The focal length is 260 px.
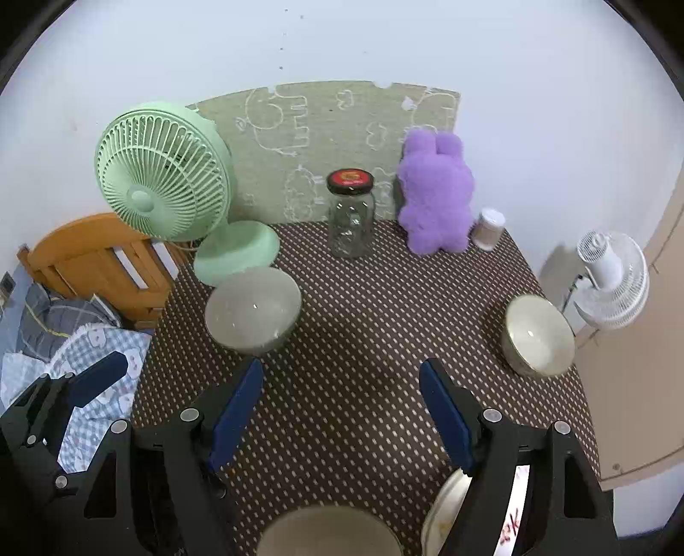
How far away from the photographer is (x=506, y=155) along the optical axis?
0.40 metres

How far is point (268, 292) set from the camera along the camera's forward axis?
344 millimetres

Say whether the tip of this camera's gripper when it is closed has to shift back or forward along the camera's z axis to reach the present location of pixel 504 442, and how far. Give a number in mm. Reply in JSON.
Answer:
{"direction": "back", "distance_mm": 72}

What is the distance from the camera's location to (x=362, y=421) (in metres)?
0.28

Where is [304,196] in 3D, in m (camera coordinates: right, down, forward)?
(-0.070, -0.188, 0.486)

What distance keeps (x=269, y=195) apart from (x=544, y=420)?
0.60 meters

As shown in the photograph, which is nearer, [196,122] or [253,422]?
[196,122]

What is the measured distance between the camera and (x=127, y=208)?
0.24 metres

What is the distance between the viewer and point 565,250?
0.59 metres

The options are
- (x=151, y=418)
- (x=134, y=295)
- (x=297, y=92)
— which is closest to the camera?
(x=151, y=418)

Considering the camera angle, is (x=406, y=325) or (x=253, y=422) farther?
(x=406, y=325)

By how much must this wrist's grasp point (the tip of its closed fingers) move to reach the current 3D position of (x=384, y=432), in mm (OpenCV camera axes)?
(49, 123, 140)

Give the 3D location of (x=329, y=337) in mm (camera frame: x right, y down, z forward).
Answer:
(-14, 60, 354)

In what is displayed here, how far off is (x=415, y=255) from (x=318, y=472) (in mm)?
373

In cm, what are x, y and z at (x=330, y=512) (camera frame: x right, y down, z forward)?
(-0.8, 18.2, 16.3)

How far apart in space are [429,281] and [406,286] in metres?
0.04

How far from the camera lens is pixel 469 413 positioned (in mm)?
74

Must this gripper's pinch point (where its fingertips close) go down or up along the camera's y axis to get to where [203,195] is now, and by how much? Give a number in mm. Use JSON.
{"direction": "up", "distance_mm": 146}

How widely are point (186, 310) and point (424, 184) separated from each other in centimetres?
43.8

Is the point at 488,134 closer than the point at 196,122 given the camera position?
No

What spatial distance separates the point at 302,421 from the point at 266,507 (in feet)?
0.38

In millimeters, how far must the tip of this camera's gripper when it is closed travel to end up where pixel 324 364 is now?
206

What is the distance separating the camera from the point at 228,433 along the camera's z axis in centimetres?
7.4

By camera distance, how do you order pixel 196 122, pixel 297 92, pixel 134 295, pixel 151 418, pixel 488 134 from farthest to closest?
pixel 134 295 > pixel 488 134 > pixel 297 92 > pixel 151 418 > pixel 196 122

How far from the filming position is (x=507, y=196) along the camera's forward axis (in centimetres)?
47.5

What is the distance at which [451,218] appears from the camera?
393 mm

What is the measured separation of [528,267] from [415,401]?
0.37 metres
